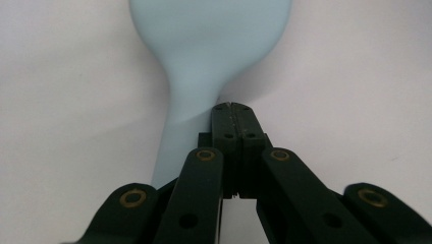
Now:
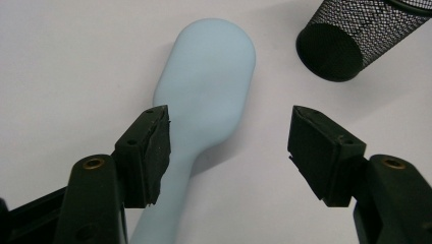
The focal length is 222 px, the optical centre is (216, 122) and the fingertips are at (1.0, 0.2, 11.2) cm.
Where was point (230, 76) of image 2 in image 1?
out of view
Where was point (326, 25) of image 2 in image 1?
out of view
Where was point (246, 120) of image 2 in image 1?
[288, 43]
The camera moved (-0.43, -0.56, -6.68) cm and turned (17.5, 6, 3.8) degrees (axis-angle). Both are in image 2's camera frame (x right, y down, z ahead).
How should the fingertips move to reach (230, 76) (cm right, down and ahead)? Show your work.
In image 1: out of view, so can't triangulate
Estimated depth ≈ 18.2 cm
Right of the camera = (x - centre x) * depth / focal length = (230 - 216) * 18.2 / 222 = 1.1 cm
Down from the camera = (y - centre y) * depth / focal length = (76 - 122) * 18.2 / 222 = -3.8 cm
From the fingertips = (right, down, depth) - fingertips = (1.1, -3.8, 18.2) - (1.0, 0.2, 11.2) = (0.1, -4.0, 7.0) cm
Between the fingers? no
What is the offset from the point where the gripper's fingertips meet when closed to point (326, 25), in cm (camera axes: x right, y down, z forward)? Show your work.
In image 1: out of view, so can't triangulate
Estimated depth ≈ 21.3 cm
Right of the camera ≈ 10.7 cm
Down from the camera ≈ -9.4 cm
From the fingertips = (right, down, depth) - fingertips = (10.7, -9.4, 21.3) - (1.0, 0.2, 11.2) = (9.7, -9.6, 10.1) cm
Between the fingers? no
